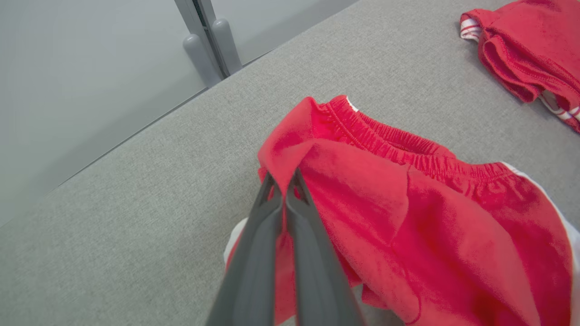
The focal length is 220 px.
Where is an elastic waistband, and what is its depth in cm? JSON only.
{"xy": [393, 144], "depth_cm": 21.7}
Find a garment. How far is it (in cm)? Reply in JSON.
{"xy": [526, 34], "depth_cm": 24.3}
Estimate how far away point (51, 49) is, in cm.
32.2
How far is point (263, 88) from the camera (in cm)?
27.4
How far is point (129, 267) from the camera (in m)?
0.203
